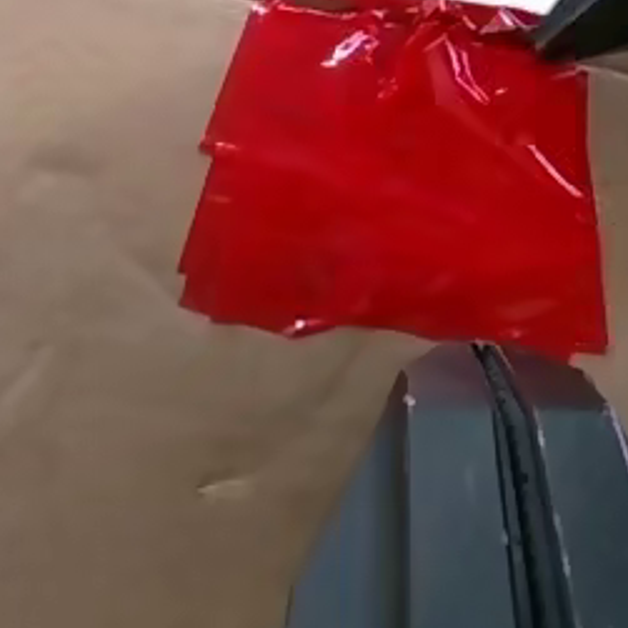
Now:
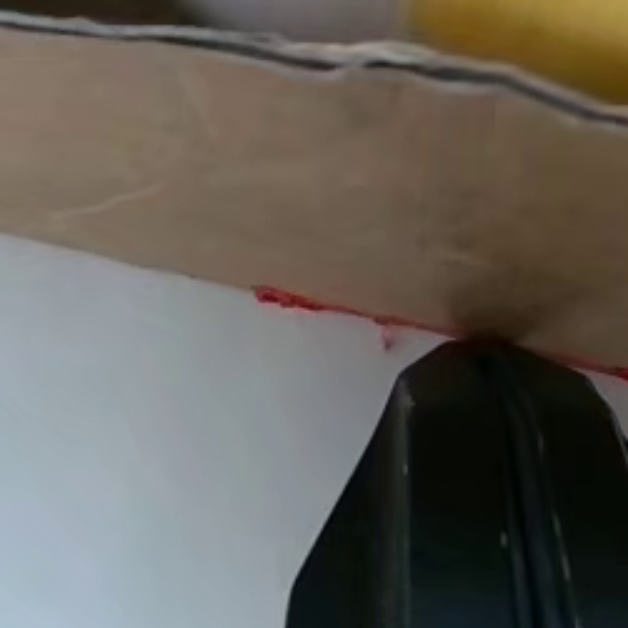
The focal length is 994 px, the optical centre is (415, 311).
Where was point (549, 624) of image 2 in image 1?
on the gripper
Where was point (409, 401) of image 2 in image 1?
on the gripper
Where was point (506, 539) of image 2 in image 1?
on the gripper
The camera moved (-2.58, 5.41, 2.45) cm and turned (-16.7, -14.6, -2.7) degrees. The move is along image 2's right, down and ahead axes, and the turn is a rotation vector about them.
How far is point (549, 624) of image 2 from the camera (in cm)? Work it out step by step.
Same point in image 1: it moves with the camera, so can't triangulate
Depth ~ 6.0 cm
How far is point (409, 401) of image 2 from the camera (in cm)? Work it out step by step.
Same point in image 1: it moves with the camera, so can't triangulate
Depth ~ 7.7 cm
